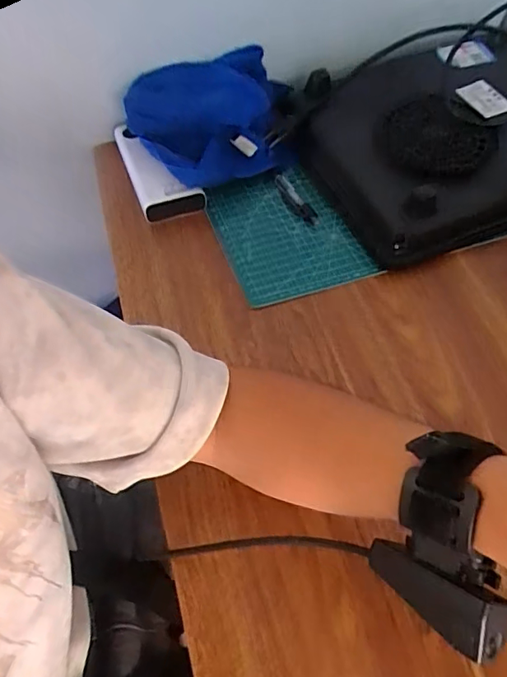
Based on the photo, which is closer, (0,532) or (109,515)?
(0,532)

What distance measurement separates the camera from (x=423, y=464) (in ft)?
0.79

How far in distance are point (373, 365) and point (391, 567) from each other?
0.685ft

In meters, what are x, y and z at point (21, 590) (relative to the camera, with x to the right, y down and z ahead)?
(-0.143, 0.155, 0.313)

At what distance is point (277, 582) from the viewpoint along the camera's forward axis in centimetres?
35.4

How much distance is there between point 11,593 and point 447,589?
0.824ft

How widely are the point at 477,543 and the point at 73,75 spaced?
27.05 inches

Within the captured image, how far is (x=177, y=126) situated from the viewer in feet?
1.91

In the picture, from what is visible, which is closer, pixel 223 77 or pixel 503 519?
pixel 503 519

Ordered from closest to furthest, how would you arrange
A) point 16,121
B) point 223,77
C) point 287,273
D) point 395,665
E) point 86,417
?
1. point 86,417
2. point 395,665
3. point 287,273
4. point 223,77
5. point 16,121

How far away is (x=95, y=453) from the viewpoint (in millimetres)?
303

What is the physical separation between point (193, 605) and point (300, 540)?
9.2cm

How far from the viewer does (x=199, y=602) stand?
344 mm

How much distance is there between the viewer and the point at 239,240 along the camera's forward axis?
0.54 meters

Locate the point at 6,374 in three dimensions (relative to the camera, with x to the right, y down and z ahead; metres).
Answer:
(-0.127, 0.018, 0.261)

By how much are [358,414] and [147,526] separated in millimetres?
308

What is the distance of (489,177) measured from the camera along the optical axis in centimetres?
50.6

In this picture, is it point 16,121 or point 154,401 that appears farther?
point 16,121

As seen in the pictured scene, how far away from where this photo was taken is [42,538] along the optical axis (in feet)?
1.04

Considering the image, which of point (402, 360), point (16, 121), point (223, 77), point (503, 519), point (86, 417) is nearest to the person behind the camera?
point (503, 519)

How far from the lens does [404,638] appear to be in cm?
33.9

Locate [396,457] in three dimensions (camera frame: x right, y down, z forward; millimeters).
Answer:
(77, 64, 274)

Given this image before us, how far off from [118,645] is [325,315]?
345 millimetres
